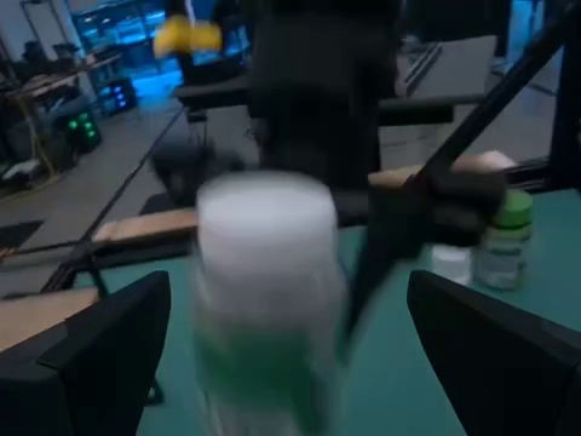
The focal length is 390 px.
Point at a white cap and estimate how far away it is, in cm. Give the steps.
Location: (458, 270)
Edges: (431, 262), (469, 266)
Span in pixels = sqrt((469 - 431)^2 + (266 - 262)^2) = 38 px
True span ≈ 3.4 cm
Distance = focal length * true span / span in pixels = 390 * 3.4 / 38 = 34.9 cm
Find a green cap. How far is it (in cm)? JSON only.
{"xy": [513, 217], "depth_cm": 36.3}
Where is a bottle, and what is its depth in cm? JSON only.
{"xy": [500, 254], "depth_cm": 38.4}
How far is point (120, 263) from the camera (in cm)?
60.7
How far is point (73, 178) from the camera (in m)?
3.893
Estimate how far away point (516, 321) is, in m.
0.073
